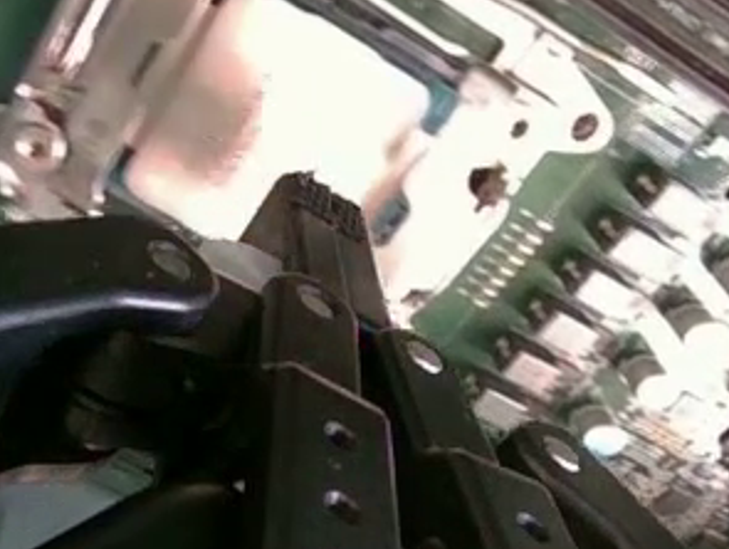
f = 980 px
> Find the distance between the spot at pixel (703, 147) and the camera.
7.3 inches.
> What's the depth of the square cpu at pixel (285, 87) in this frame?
6.4 inches.
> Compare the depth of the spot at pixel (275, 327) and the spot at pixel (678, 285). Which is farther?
The spot at pixel (678, 285).
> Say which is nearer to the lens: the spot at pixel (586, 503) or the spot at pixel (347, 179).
The spot at pixel (586, 503).
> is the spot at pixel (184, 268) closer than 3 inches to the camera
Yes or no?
No.
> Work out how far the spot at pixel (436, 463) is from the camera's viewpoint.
4.2 inches.
